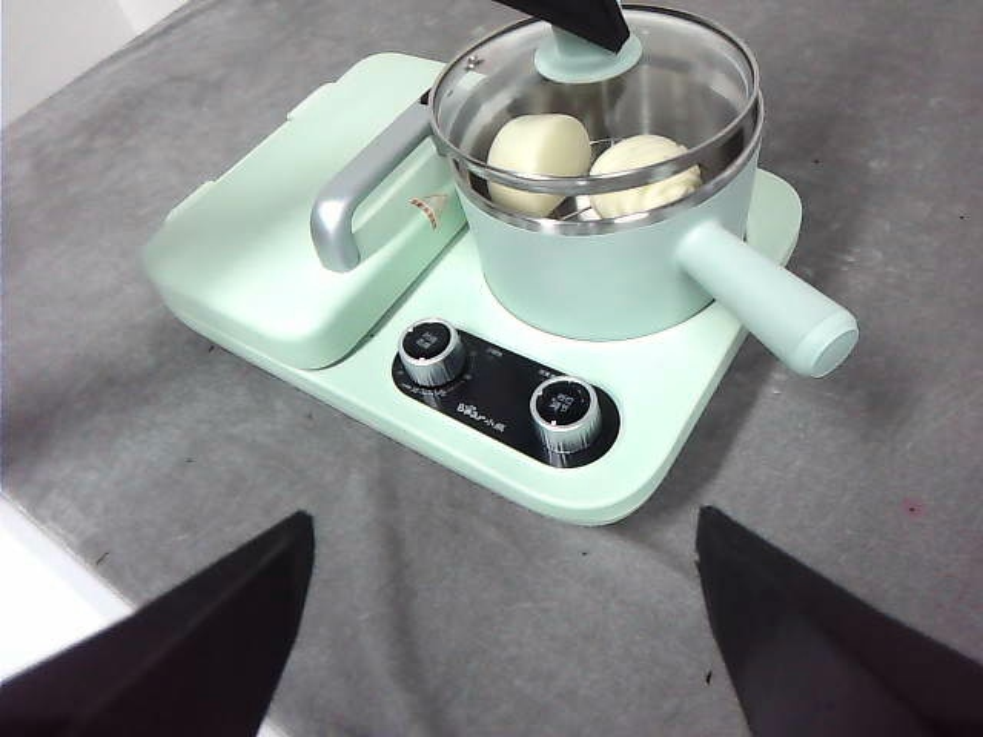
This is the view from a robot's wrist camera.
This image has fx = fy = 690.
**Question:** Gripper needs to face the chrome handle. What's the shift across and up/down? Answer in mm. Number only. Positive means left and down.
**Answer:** (92, -18)

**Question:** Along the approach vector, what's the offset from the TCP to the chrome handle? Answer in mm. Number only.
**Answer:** 279

